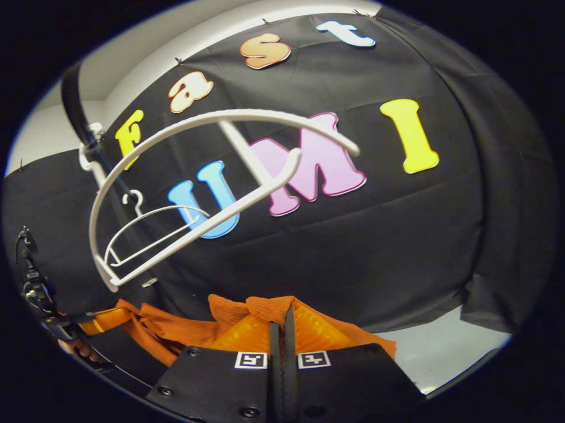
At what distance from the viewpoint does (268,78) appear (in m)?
0.551

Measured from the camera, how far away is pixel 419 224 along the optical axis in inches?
22.75

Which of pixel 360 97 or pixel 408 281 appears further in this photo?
pixel 408 281

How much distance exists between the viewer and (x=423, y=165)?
524mm

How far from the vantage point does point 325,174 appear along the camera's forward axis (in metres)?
0.599

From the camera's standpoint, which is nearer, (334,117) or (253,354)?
(253,354)

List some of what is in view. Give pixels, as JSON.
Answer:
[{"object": "garment", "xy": [179, 326]}]

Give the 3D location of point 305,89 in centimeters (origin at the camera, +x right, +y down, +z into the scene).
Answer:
(8.5, -50.1, 54.3)

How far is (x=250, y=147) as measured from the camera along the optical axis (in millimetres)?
627

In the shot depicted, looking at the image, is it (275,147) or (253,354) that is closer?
(253,354)

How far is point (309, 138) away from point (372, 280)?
26.47 inches

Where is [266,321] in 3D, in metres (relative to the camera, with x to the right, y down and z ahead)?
(-0.010, 0.080, 0.101)

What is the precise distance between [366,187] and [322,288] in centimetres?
49.2

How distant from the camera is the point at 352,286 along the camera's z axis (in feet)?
2.284

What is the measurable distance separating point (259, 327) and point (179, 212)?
80.8 centimetres

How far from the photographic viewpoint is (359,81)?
49.2cm

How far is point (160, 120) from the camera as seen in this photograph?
647 mm

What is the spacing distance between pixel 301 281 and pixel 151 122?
109.6 cm
